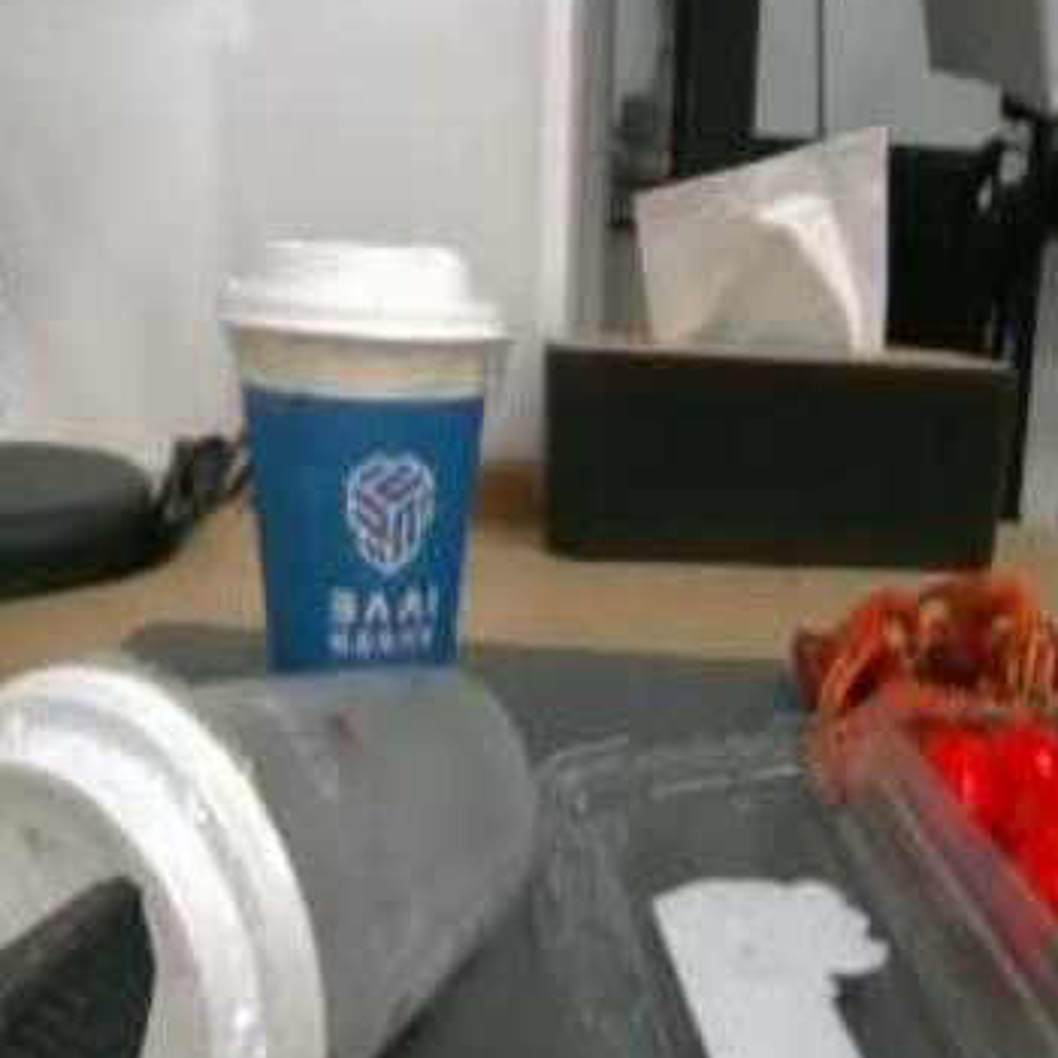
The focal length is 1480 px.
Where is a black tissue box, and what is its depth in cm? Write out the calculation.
Position in the image: (736, 454)
Edge pixels: (548, 447), (1004, 461)
Span in pixels = √((1004 − 548)² + (461 − 447)²) = 456 px
Real span ≈ 22.3 cm
Distance from the camera = focal length × real span / span in pixels = 1480 × 22.3 / 456 = 72.4 cm
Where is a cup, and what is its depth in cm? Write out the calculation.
Position in the image: (373, 349)
Edge pixels: (252, 456), (476, 456)
Span in pixels = 476 − 252 = 224 px
Real span ≈ 6.7 cm
Distance from the camera = focal length × real span / span in pixels = 1480 × 6.7 / 224 = 44.3 cm
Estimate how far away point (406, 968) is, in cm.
31.2
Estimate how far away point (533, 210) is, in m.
0.754
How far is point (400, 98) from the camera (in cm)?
73.6
